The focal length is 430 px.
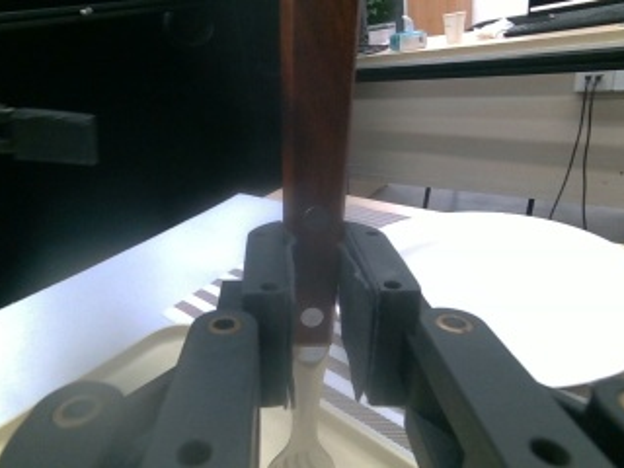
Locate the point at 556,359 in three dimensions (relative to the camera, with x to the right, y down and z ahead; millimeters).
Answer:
(138, 71, 252)

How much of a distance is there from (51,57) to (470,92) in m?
1.244

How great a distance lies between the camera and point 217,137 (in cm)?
152.9

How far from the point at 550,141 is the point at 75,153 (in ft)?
4.672

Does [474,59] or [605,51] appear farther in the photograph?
[474,59]

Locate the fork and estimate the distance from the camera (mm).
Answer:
[314,108], 75 mm

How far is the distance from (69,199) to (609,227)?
1.624 m

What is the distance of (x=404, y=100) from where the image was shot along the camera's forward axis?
5.086 ft

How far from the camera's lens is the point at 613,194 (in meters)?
1.306

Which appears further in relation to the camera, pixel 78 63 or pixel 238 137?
pixel 238 137

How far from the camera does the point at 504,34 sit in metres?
1.412

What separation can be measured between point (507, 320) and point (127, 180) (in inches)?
48.62

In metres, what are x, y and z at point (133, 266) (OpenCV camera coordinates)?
(-0.211, 0.038, 0.482)

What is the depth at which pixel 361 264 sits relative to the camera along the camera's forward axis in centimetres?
8.2

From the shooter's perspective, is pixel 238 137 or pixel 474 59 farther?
pixel 238 137

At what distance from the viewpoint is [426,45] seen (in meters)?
1.544

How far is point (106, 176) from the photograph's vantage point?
123.2 cm

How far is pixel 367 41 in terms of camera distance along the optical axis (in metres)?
1.840
